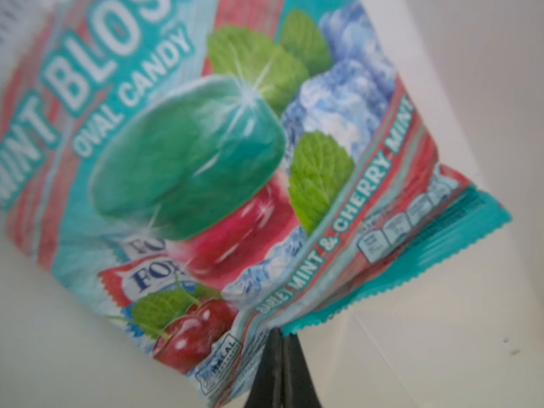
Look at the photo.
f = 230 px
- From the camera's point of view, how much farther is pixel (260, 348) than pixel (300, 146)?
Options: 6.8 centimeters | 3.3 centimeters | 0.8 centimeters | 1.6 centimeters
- 3.3 centimeters
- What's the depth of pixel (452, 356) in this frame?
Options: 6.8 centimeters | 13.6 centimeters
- 13.6 centimeters
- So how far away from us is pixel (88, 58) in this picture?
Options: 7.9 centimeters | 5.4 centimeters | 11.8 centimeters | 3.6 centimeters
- 5.4 centimeters
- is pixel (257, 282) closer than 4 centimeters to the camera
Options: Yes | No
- No
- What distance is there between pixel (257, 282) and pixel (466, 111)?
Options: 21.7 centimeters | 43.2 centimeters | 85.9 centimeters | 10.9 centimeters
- 10.9 centimeters
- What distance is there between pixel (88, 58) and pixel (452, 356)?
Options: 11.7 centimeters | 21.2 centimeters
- 21.2 centimeters
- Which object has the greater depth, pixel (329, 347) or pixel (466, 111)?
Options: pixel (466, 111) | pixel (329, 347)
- pixel (329, 347)
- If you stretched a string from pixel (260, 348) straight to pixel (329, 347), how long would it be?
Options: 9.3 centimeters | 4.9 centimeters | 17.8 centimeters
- 4.9 centimeters
